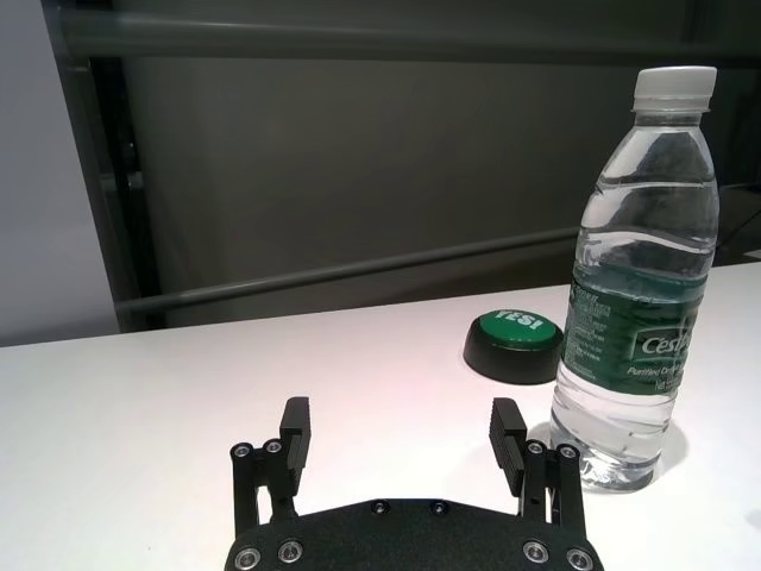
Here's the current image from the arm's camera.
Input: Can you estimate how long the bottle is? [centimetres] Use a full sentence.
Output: The true length of the bottle, not its pixel size, is 22.6 centimeters.
